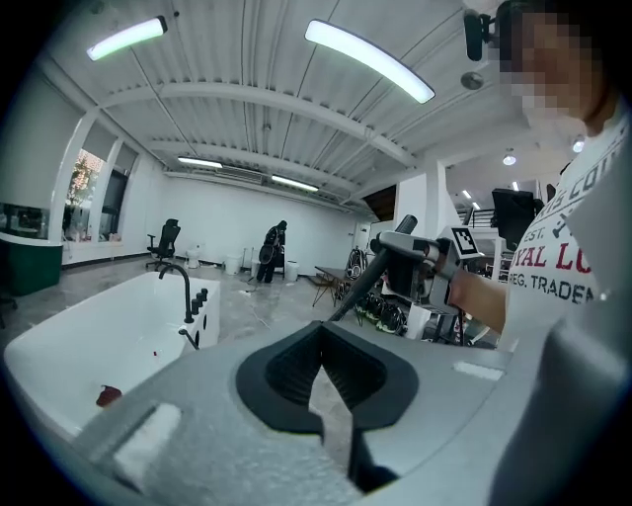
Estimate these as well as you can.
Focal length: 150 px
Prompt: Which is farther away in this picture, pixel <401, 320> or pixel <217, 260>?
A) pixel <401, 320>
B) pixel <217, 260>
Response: B)

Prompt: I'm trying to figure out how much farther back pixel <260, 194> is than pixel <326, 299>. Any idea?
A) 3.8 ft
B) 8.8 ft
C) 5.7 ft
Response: A)

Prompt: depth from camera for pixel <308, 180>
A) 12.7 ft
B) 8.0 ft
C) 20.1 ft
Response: A)

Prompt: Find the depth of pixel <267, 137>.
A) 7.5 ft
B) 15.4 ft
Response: A)

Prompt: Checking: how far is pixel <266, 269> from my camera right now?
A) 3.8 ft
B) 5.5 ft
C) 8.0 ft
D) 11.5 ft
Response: D)

